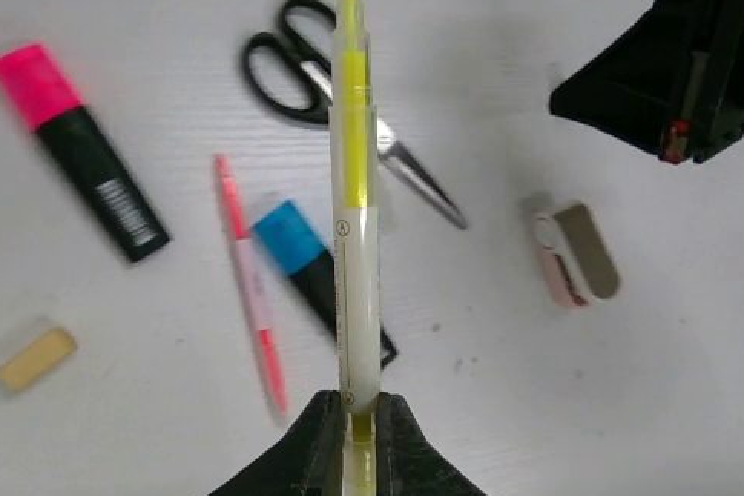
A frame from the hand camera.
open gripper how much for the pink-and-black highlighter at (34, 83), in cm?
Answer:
2.4 centimeters.
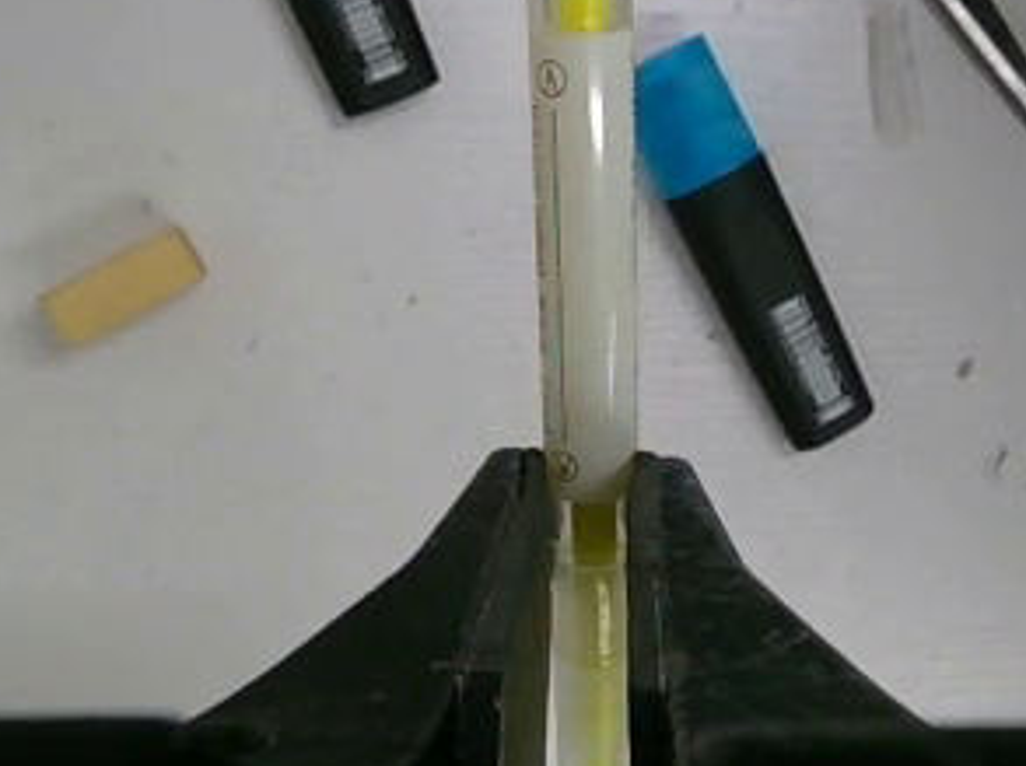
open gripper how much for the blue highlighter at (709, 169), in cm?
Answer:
2.5 centimeters.
